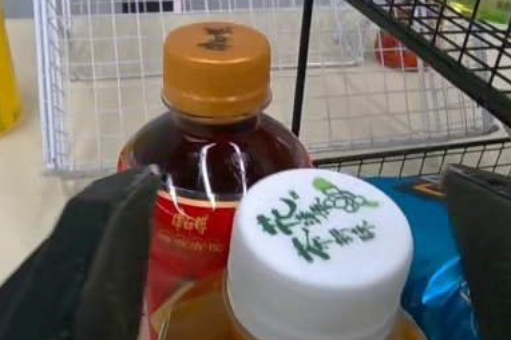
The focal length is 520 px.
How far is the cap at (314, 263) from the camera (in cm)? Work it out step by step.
Actual size ≈ 2.7 cm
Opposite edges: (230, 247), (404, 282)
Size in the image = √((404 - 230)² + (282 - 247)²) = 177 px
Depth = focal length × actual size / size in the image = 520 × 2.7 / 177 = 7.9 cm
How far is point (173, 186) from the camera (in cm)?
14.3
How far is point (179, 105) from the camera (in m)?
0.141
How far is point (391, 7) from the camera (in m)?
0.180
